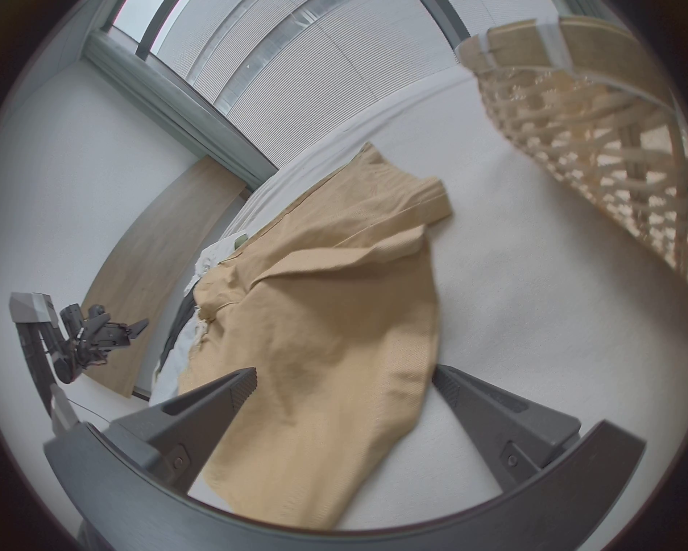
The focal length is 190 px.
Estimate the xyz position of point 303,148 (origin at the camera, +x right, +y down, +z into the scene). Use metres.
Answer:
(-0.270, -0.838, 1.084)

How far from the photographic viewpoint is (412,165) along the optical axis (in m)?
0.172

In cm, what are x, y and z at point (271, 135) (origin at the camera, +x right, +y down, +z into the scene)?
(-48.4, -93.9, 102.9)

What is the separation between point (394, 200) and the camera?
116mm

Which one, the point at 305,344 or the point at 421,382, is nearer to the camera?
the point at 421,382

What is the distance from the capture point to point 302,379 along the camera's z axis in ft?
0.357

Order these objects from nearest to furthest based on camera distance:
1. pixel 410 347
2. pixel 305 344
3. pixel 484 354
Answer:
pixel 484 354
pixel 410 347
pixel 305 344

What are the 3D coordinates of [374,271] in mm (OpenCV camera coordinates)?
(16, -2, 101)

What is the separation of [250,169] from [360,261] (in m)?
1.420

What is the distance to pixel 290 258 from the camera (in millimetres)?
127

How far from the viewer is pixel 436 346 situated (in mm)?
80

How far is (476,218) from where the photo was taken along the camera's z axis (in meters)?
0.095

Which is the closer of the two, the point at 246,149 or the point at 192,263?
the point at 192,263

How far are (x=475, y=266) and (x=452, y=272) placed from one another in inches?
0.49

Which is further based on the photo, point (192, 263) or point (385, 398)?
point (192, 263)

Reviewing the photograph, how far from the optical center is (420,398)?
0.070 m

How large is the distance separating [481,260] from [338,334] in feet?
0.296

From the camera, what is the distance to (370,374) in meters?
0.090

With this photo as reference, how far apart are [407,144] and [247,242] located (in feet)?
1.221

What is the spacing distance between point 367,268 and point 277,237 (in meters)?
0.240

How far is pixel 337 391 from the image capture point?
0.099m

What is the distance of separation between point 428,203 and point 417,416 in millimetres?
115

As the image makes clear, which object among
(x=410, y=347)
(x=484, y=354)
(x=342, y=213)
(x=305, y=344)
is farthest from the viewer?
(x=342, y=213)
